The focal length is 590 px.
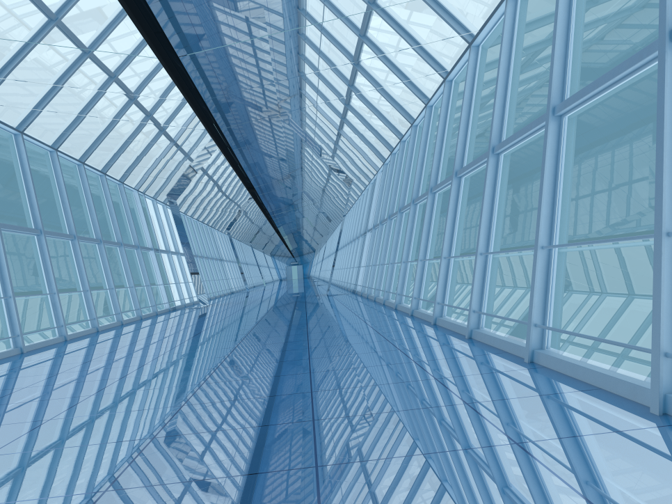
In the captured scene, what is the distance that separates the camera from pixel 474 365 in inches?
228

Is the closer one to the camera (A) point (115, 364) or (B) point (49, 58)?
(B) point (49, 58)

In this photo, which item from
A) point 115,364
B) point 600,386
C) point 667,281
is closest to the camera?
point 667,281

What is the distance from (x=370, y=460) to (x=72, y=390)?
167 inches

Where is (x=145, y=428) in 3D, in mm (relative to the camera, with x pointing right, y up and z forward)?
(-1291, -1129, 4542)

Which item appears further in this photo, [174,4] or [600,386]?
[174,4]

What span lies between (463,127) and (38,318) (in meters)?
26.1

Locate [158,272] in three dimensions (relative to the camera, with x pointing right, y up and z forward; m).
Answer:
(-6.63, -0.68, 23.28)

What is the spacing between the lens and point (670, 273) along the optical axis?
371 centimetres

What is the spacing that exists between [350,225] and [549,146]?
60.8 ft

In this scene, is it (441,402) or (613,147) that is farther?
(613,147)

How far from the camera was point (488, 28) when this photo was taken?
9.06 meters

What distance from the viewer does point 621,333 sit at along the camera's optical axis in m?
32.4

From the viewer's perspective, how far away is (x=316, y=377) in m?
5.91

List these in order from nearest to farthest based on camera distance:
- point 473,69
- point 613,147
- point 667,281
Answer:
point 667,281 → point 473,69 → point 613,147

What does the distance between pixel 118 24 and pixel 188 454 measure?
14.1 feet

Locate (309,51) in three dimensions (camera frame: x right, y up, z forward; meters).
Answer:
(-0.38, 2.76, 7.99)

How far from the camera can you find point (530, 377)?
16.4 feet

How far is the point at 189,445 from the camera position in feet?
13.1

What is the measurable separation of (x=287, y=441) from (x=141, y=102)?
6997 mm

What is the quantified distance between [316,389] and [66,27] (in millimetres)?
4581

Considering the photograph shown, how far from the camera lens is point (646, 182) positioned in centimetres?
3553

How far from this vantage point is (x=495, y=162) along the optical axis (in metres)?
7.76
